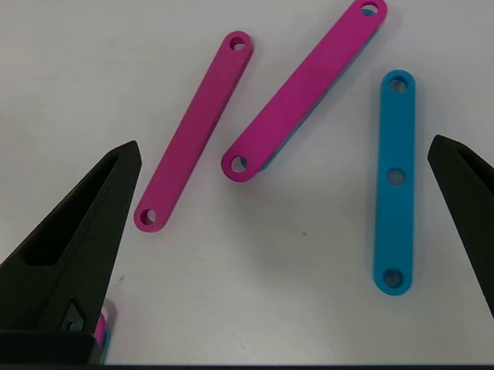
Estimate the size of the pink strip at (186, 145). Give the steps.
Physical size ≈ 12.7 cm
Edge pixels: (143, 230), (244, 32)
Size in pixels = sqrt((244 - 143)^2 + (230 - 32)^2) = 222 px
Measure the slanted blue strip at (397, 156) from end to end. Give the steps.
Physical size ≈ 11.6 cm
Edge pixels: (391, 295), (401, 70)
Size in pixels = sqrt((401 - 391)^2 + (295 - 70)^2) = 225 px
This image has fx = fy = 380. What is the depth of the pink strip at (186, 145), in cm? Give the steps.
Depth = focal length * physical size / size in pixels = 380 * 12.7 / 222 = 21.7 cm
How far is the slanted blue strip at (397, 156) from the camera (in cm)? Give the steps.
Depth = focal length * physical size / size in pixels = 380 * 11.6 / 225 = 19.6 cm
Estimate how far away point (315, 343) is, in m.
0.188
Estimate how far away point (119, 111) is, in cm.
23.2
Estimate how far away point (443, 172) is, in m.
0.115
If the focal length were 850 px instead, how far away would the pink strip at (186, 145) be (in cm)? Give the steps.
Depth = focal length * physical size / size in pixels = 850 * 12.7 / 222 = 48.6 cm
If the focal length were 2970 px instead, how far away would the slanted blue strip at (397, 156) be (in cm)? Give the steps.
Depth = focal length * physical size / size in pixels = 2970 * 11.6 / 225 = 153.1 cm
